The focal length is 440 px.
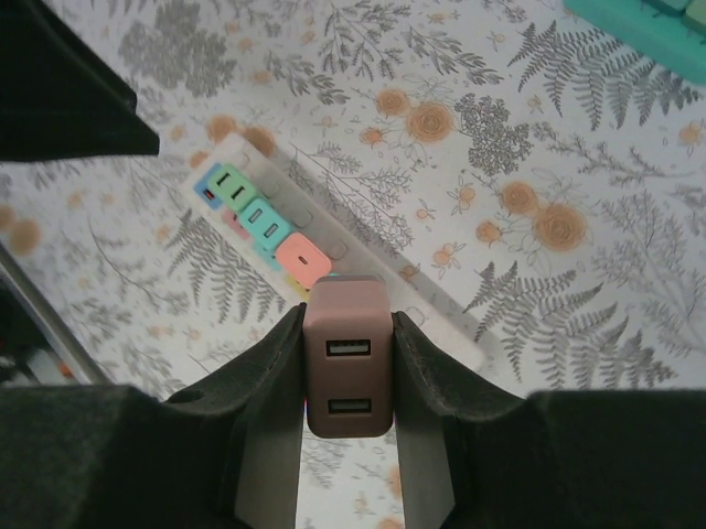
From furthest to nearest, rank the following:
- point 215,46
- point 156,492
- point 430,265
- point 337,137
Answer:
point 215,46 → point 337,137 → point 430,265 → point 156,492

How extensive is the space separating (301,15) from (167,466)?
0.498 meters

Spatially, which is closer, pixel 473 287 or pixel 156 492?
pixel 156 492

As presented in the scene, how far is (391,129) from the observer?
40.5cm

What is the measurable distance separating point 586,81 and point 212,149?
14.03 inches

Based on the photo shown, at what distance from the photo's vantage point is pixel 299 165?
415 mm

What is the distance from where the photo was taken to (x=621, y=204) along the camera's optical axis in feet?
1.157

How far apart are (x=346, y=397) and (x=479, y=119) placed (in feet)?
1.104

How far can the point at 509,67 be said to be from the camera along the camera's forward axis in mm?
396

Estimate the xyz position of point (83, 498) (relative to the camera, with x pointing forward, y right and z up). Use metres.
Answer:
(0.030, -0.019, -0.016)

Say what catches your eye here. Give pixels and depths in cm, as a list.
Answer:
- dusty-pink plug (349, 381): 12.2 cm

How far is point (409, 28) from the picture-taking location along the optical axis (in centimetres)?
42.4

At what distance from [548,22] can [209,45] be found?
345 millimetres

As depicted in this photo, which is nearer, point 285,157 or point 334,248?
point 334,248

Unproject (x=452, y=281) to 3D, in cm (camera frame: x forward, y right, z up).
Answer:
(36.5, 8.2, -1.6)

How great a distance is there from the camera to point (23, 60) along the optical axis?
0.190 m

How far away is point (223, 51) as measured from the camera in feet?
1.512

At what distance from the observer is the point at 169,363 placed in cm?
39.8
